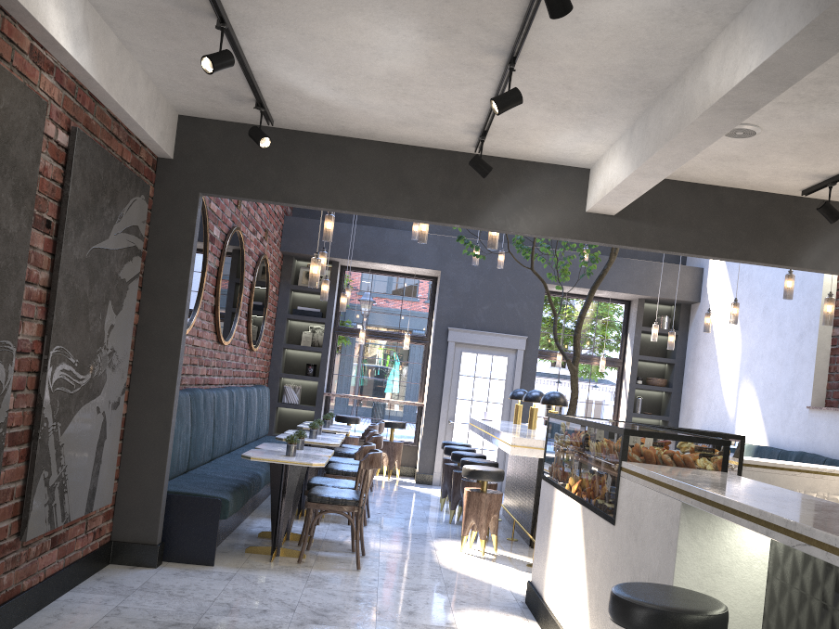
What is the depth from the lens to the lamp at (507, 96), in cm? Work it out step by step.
Opposite edges: (511, 68), (522, 102)
Actual size across the line of sight ≈ 17.2 cm
Apparent size = √((522 − 511)² + (102 − 68)²) = 36 px
Focal length ≈ 820 px
Depth = focal length × actual size ÷ apparent size = 820 × 17.2 ÷ 36 = 391.8 cm
